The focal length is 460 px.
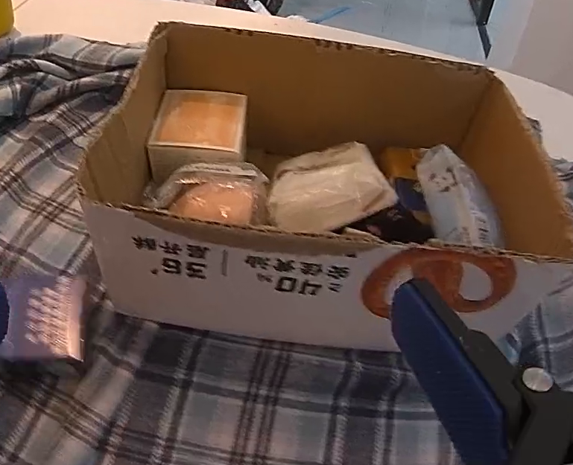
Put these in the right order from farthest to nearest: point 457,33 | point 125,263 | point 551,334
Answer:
point 457,33, point 551,334, point 125,263

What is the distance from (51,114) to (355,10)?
7.071 ft

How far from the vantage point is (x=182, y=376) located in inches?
8.46

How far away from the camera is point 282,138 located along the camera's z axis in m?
0.294

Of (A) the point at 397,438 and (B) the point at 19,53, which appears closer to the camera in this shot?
(A) the point at 397,438

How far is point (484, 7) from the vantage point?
2.198m

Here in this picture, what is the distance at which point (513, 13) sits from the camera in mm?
1391

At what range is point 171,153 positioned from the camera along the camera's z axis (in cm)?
24.0

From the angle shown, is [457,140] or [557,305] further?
[457,140]

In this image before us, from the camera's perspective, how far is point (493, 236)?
0.214m

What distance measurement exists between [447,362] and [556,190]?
5.64 inches

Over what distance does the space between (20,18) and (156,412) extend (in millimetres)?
448

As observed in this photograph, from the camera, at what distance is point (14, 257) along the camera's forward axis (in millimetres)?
236

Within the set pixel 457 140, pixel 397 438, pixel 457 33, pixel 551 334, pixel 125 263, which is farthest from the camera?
pixel 457 33

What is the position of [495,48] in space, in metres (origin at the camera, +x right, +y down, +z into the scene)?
(0.862, -0.669, 1.577)

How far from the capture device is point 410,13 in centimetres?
220.4

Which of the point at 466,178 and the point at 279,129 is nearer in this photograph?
the point at 466,178

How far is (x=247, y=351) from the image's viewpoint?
8.78 inches

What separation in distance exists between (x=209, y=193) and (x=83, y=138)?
0.502 feet

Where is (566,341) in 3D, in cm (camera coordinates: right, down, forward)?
(16.7, 7.1, 23.0)

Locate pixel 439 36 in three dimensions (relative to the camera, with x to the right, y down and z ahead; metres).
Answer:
(0.815, -0.945, 2.088)

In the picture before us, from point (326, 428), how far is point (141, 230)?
0.132 metres

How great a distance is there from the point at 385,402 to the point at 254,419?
0.219 ft
